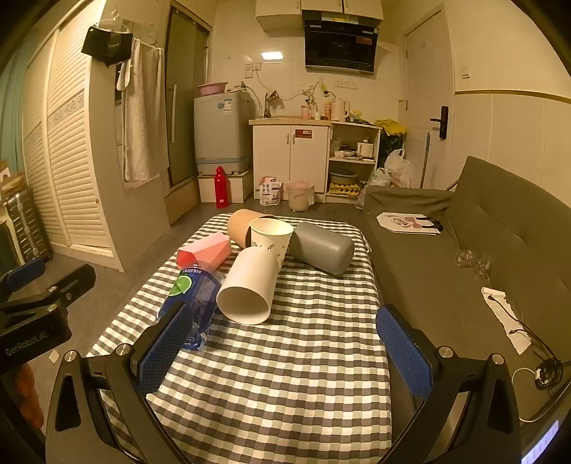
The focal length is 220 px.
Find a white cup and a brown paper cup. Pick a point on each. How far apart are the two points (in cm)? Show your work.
White cup: at (270, 234), depth ≈ 33.2 cm
Brown paper cup: at (238, 223), depth ≈ 41.1 cm
Offset in the image plane ≈ 7.0 cm
Depth offset = 41.1 − 33.2 = 7.9 cm
Total distance = √(offset in the image plane² + depth offset²) = √(7.0² + 7.9²) = 10.6 cm
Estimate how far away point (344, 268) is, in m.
0.367
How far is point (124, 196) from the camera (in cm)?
107.8
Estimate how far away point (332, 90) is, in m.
1.908
